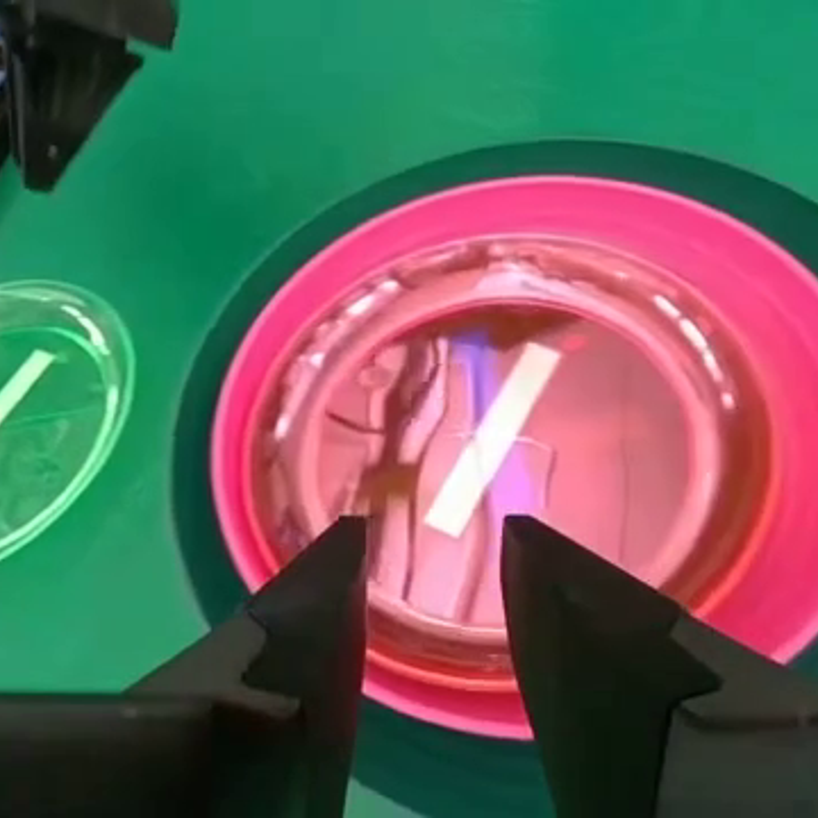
Would someone who claims the pink dish located at (778, 580) lies right of the image centre be mistaken?
1: yes
2: no
2
Where would the pink plate located at (794, 332) land, top or bottom, once the image is given a quarter-turn counterclockwise?
1: top
2: bottom
1
Should a centred tool travel towards or away from the left side of the frame to grab the pink plate located at (794, 332)?
1: towards
2: away from
2
